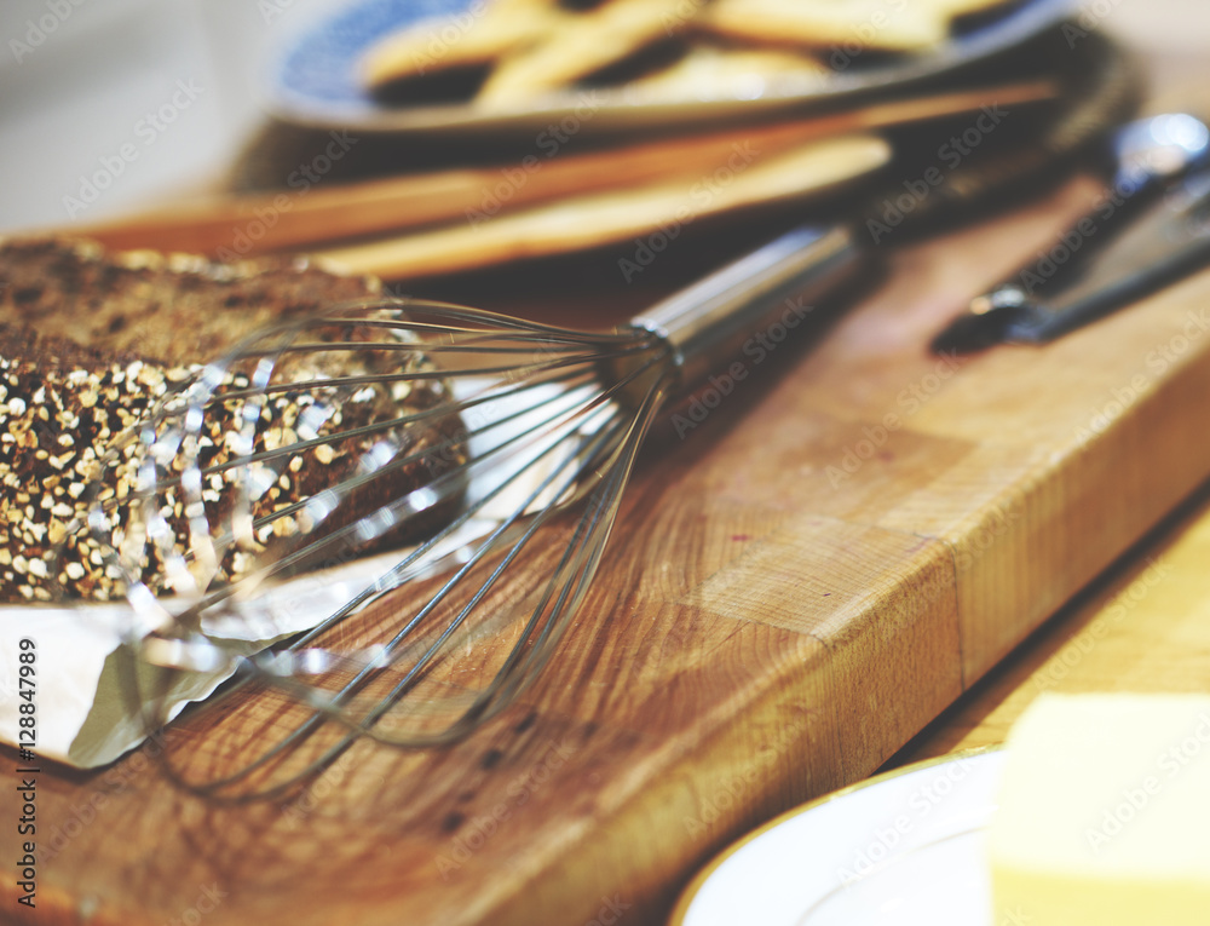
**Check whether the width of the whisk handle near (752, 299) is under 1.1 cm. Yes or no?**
no

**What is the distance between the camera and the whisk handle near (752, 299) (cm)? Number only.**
46.8

